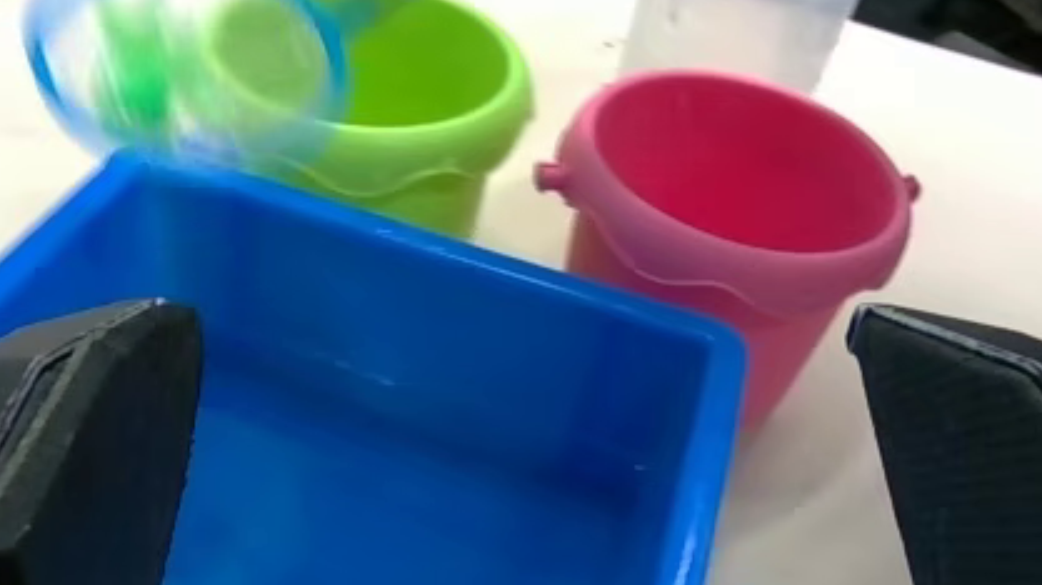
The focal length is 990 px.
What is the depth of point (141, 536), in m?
0.078
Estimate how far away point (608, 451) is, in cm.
29.3
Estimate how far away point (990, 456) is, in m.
0.075
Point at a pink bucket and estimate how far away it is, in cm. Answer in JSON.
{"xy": [733, 201], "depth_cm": 36.3}
